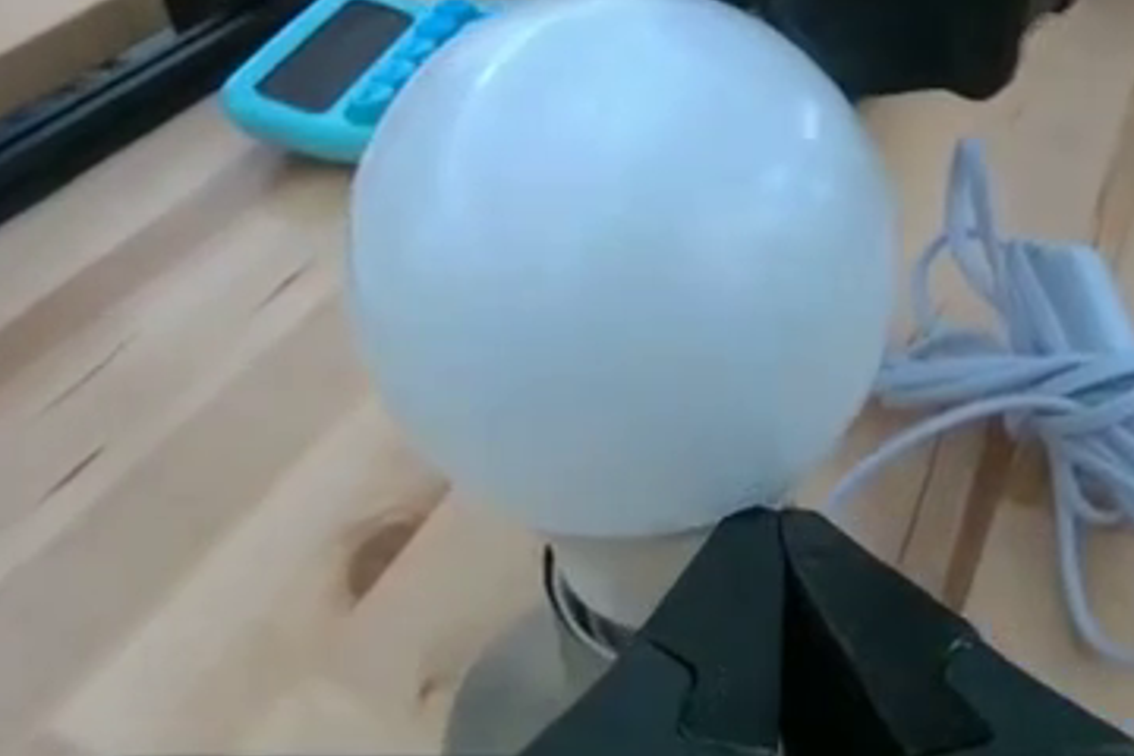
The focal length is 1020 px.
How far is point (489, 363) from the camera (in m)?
0.106
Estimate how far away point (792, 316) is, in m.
0.107
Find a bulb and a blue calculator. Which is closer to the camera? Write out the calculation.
Bulb: pixel (625, 218), depth ≈ 10.2 cm
Blue calculator: pixel (310, 96), depth ≈ 38.2 cm
Comparison: 10.2 < 38.2
Closer to the camera: bulb
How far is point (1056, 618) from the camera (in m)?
0.230
